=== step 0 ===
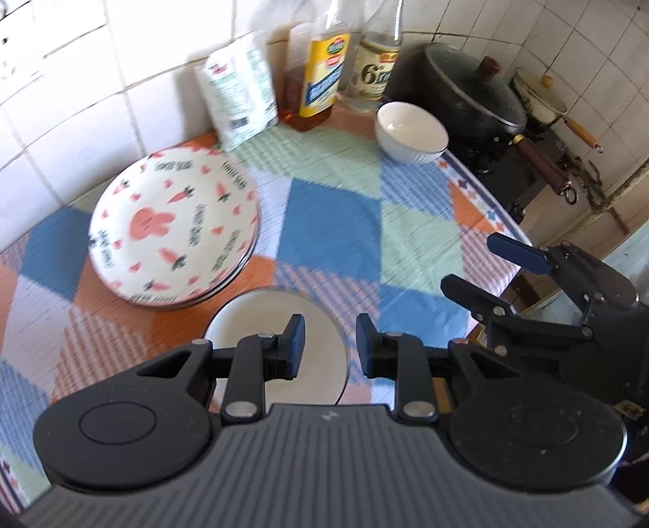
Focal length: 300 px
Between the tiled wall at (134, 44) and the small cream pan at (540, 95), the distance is 0.939 m.
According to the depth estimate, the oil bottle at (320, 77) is 0.367 m from the camera.
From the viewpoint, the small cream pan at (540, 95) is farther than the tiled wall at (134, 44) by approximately 0.394 m.
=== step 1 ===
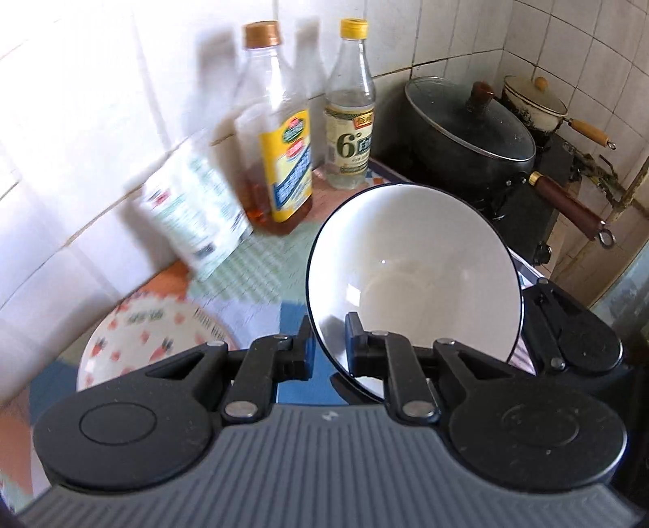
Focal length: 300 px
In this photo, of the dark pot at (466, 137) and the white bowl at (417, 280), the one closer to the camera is the white bowl.
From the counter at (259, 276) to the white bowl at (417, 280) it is 0.231 m.
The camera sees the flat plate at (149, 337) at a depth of 0.292 m.
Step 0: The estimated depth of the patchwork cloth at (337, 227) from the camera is 0.385 m.
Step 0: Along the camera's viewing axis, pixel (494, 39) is 0.625 m out.
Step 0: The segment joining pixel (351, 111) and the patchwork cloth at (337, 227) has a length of 0.249 m.
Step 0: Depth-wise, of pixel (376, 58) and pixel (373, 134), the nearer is pixel (376, 58).
